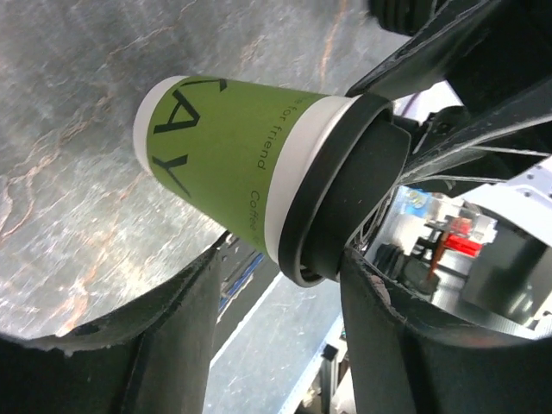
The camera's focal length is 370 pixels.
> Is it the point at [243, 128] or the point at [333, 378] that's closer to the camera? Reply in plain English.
Pretty sure it's the point at [243, 128].
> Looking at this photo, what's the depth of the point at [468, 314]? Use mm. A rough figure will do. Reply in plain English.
3807 millimeters, roughly.
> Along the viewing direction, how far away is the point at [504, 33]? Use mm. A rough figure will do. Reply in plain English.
I'd estimate 176 millimeters.
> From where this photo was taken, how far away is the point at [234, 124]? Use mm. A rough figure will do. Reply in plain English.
Somewhere near 151 millimeters.
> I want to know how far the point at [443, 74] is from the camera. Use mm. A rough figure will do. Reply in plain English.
194 millimeters from the camera.
